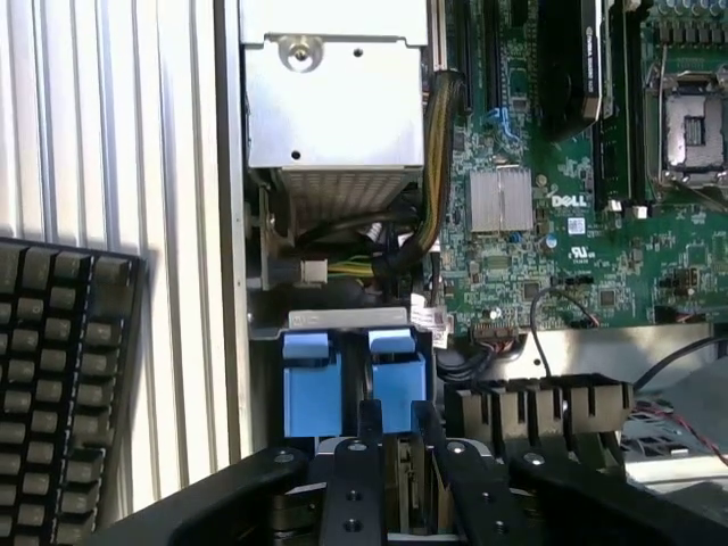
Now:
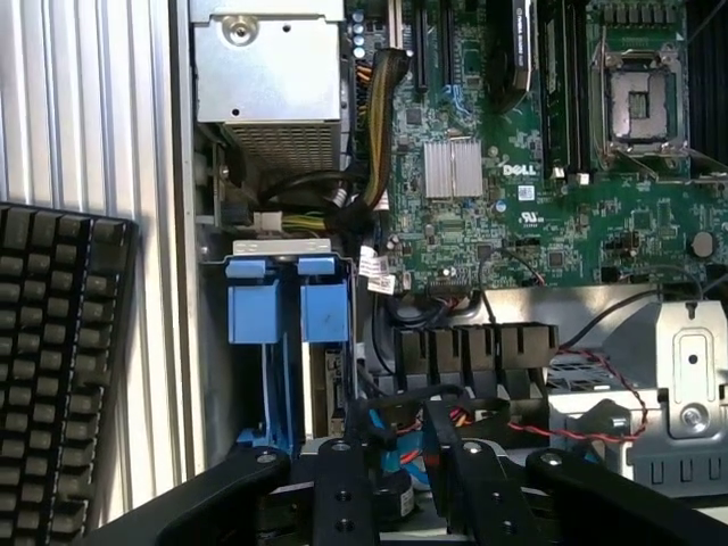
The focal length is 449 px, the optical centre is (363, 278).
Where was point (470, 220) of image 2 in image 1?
[517, 255]
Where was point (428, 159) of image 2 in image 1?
[474, 190]
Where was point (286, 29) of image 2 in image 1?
[357, 53]
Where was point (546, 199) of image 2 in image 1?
[597, 232]
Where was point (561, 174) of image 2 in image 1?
[618, 207]
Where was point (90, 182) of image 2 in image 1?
[89, 213]
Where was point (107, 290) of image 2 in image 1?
[111, 339]
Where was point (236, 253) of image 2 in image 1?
[292, 326]
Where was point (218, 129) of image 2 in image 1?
[269, 173]
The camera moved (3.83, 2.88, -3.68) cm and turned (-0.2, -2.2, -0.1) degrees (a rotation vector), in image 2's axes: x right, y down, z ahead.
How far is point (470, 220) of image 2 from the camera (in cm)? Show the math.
Match in image 1: (517, 255)
Lens distortion: small
With the camera's turn undone = (517, 255) rotated by (0.2, 2.2, 0.1) degrees = (537, 253)
Parallax in x = 537 - 470 = 67 px
Pixels from centre = 537 - 363 = 174 px
Depth = (focal length · move right - pixels from centre · move ahead) / parallax = (449 · 3.83 - 174 · (-3.68)) / 67 = (1719.67 - (-640.32)) / 67 = 2359.99 / 67 = 35.2 cm
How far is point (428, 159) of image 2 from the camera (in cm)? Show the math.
Match in image 1: (474, 190)
Lens distortion: small
With the camera's turn undone = (474, 190) rotated by (0.2, 2.2, 0.1) degrees = (493, 188)
Parallax in x = 493 - 428 = 65 px
Pixels from centre = 493 - 363 = 130 px
Depth = (focal length · move right - pixels from centre · move ahead) / parallax = (449 · 3.83 - 130 · (-3.68)) / 65 = (1719.67 - (-478.4)) / 65 = 2198.07 / 65 = 33.8 cm
